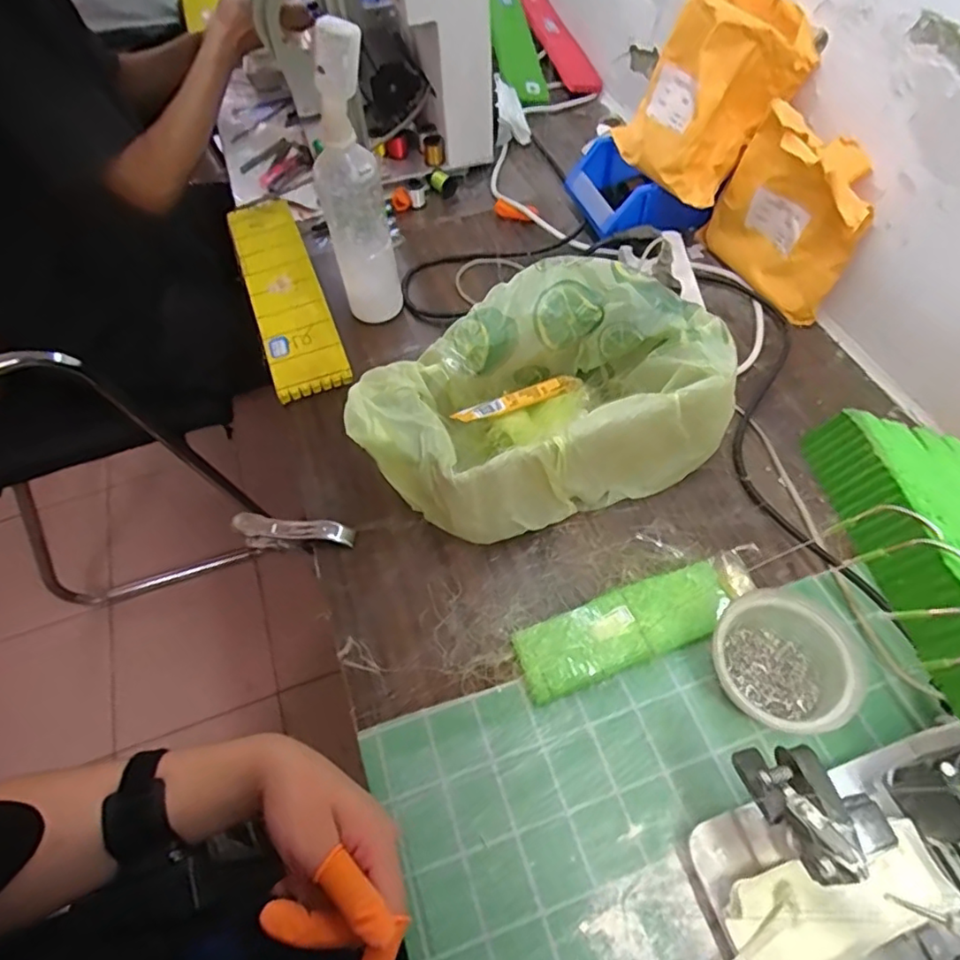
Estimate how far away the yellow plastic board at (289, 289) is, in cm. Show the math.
Edges: (258, 204), (318, 393)
Physical size ~ 24.5 cm
Size in the image = sqrt((318 - 258)**2 + (393 - 204)**2) = 198 px
Focal length ~ 590 px
Depth = focal length * physical size / size in the image = 590 * 24.5 / 198 = 73.0 cm
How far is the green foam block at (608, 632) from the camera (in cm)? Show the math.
Edges: (520, 671), (725, 587)
Physical size ~ 17.6 cm
Size in the image = sqrt((725 - 520)**2 + (671 - 587)**2) = 222 px
Depth = focal length * physical size / size in the image = 590 * 17.6 / 222 = 46.8 cm
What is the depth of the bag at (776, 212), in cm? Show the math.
Edges: (854, 140), (764, 299)
Physical size ~ 19.4 cm
Size in the image = sqrt((854 - 764)**2 + (299 - 140)**2) = 183 px
Depth = focal length * physical size / size in the image = 590 * 19.4 / 183 = 62.5 cm
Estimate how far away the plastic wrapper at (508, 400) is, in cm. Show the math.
Edges: (458, 421), (578, 379)
Physical size ~ 11.4 cm
Size in the image = sqrt((578 - 458)**2 + (421 - 379)**2) = 127 px
Depth = focal length * physical size / size in the image = 590 * 11.4 / 127 = 53.0 cm
